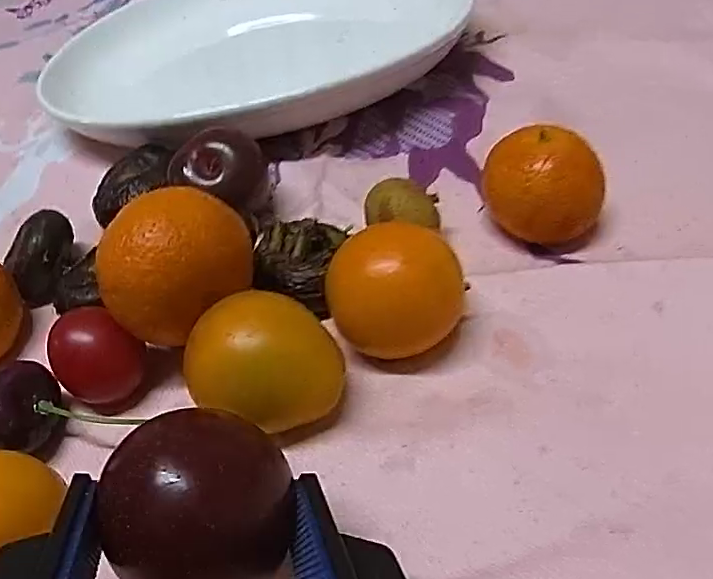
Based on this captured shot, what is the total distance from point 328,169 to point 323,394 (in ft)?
0.416

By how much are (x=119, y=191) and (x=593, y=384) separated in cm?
18.8

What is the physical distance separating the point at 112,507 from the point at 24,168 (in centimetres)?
27.2

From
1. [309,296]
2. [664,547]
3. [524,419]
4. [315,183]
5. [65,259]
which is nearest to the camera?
[664,547]

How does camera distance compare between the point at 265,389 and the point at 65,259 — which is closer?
the point at 265,389

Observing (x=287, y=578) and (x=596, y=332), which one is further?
(x=596, y=332)

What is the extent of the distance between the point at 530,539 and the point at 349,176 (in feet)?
0.533

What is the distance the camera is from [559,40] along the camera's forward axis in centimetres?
32.8

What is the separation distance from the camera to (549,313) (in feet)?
0.602

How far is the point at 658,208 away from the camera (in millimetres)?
214

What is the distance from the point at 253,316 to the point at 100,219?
0.394ft

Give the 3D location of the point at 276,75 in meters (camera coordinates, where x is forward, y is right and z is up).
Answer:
(0.322, -0.039, 0.117)

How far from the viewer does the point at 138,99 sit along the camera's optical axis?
0.333 meters

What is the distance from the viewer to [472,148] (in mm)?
259

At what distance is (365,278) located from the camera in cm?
16.4

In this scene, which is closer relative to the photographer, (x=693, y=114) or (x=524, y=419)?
(x=524, y=419)

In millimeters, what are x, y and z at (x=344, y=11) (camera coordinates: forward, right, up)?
(381, 1, 183)

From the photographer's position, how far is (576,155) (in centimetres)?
19.4

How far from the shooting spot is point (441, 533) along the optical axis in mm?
136

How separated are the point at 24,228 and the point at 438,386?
16.5cm

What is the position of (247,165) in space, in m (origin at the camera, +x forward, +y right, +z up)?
(0.216, -0.038, 0.045)

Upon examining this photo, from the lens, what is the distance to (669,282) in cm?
18.5

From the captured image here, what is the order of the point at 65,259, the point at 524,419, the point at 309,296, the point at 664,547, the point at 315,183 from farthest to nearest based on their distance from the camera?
1. the point at 315,183
2. the point at 65,259
3. the point at 309,296
4. the point at 524,419
5. the point at 664,547
